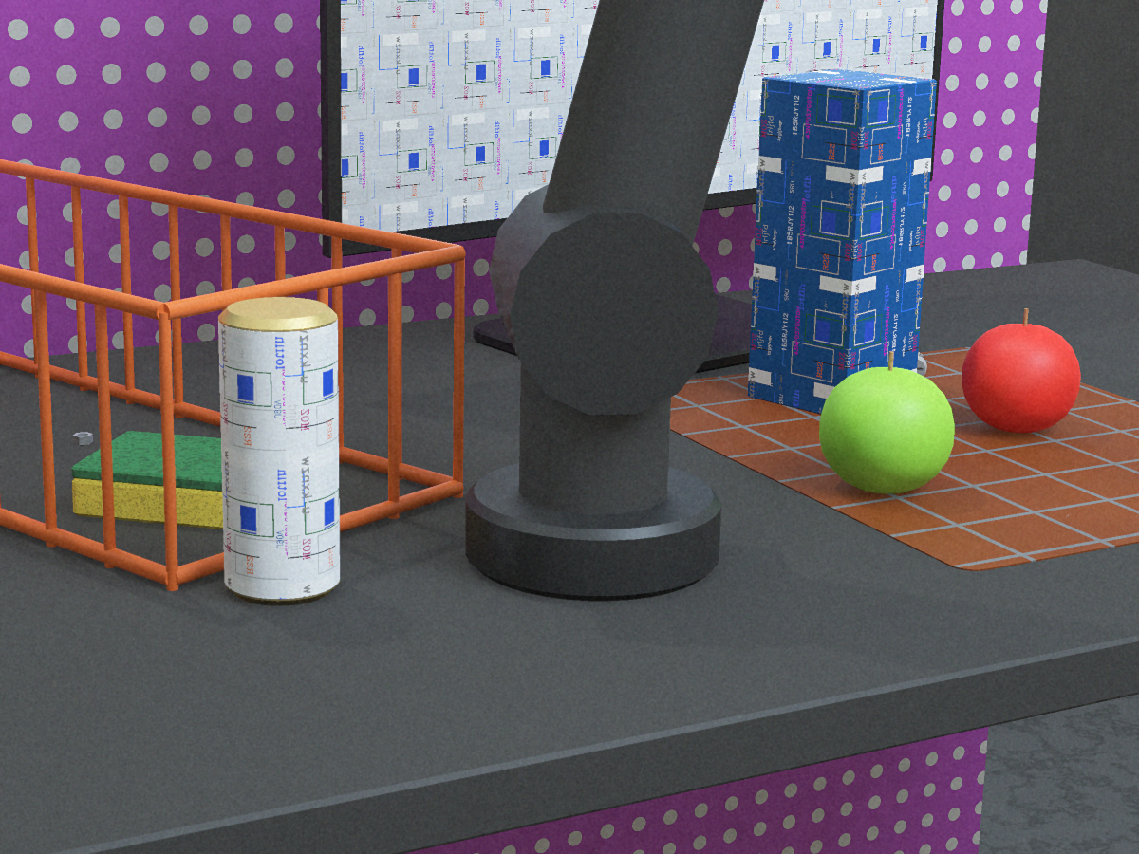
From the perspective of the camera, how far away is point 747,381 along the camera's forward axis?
4.512ft

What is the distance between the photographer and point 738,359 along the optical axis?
1417 millimetres

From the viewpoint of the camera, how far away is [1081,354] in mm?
1472

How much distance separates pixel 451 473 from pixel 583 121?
275 mm

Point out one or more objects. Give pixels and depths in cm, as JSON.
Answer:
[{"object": "box", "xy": [838, 230], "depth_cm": 126.6}]

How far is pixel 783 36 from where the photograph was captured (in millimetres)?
1488

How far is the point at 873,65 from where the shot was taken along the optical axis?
155.3cm

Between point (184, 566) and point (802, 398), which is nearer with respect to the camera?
point (184, 566)

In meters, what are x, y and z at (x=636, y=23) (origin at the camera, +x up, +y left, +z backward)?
(0.179, -0.030, -0.941)

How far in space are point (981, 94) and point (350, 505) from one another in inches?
35.72

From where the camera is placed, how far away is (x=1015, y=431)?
126.1 cm

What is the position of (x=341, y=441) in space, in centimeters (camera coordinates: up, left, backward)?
(-0.8, 12.7, -118.0)

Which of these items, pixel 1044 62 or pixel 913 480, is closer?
pixel 913 480

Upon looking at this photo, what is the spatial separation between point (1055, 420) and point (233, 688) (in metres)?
0.582

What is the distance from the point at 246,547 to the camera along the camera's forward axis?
958 millimetres

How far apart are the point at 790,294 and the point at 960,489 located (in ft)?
0.649

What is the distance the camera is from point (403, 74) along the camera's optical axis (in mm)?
1292

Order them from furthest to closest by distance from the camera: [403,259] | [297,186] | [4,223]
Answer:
[297,186]
[4,223]
[403,259]
